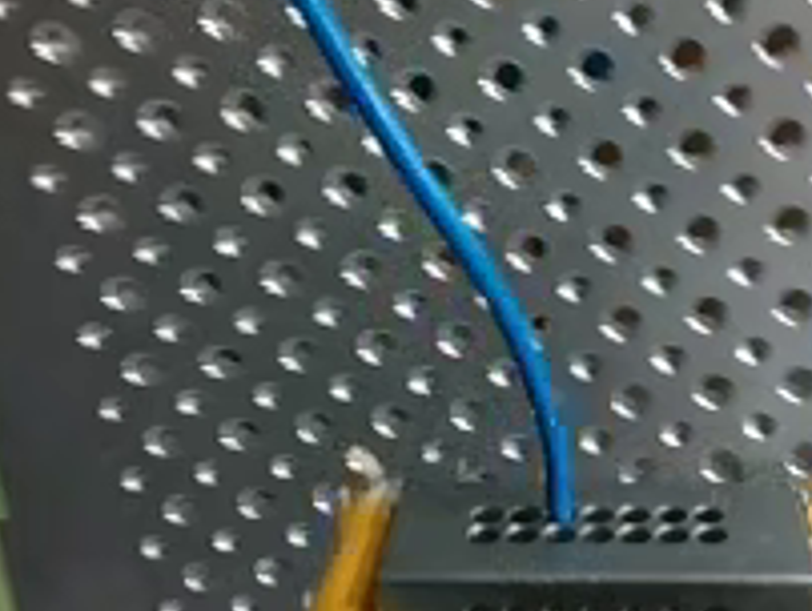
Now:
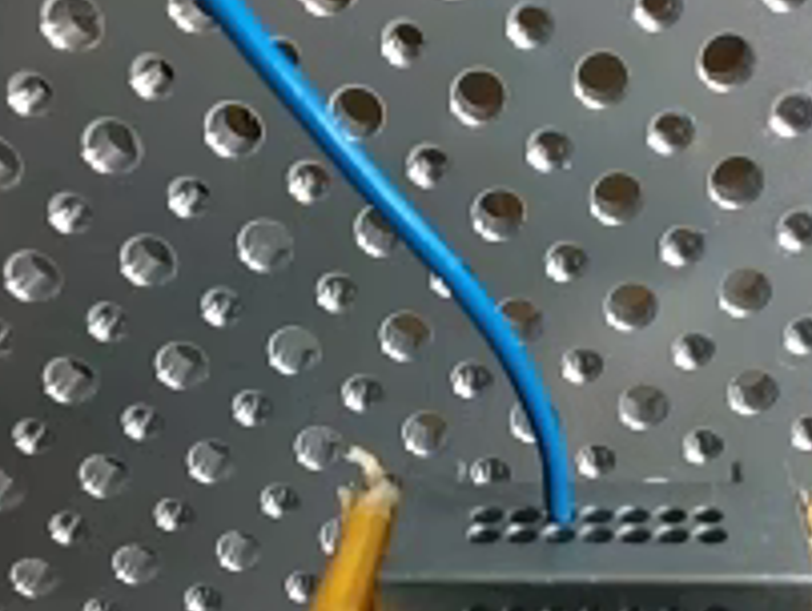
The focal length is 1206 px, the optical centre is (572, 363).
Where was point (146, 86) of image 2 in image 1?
[568, 292]
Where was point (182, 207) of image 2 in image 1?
[580, 371]
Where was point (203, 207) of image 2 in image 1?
[593, 372]
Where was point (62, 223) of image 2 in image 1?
[497, 379]
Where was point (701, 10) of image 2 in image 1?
out of view
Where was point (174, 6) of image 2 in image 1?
[595, 242]
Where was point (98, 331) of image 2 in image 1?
[510, 453]
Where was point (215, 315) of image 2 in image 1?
[591, 446]
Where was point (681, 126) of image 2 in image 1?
out of view
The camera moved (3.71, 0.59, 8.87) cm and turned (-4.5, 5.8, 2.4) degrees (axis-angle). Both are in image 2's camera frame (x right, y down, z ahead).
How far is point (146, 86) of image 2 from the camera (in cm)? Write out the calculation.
Same point in image 1: (568, 292)
Lens distortion: small
With the camera's turn undone = (568, 292) rotated by (4.5, -5.8, -2.4) degrees = (440, 198)
Disparity in x = 440 - 146 = 294 px
Pixels from centre = 440 - 572 = -132 px
Depth = (focal length * move right - pixels from centre * move ahead) / disparity = (1206 * 3.71 - (-132) * 8.87) / 294 = (4474.26 - (-1170.84)) / 294 = 5645.1 / 294 = 19.2 cm
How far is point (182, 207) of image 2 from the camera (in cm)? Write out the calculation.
Same point in image 1: (580, 371)
Lens distortion: small
With the camera's turn undone = (580, 371) rotated by (4.5, -5.8, -2.4) degrees = (456, 278)
Disparity in x = 456 - 182 = 274 px
Pixels from centre = 456 - 572 = -116 px
Depth = (focal length * move right - pixels from centre * move ahead) / disparity = (1206 * 3.71 - (-116) * 8.87) / 274 = (4474.26 - (-1028.92)) / 274 = 5503.18 / 274 = 20.1 cm
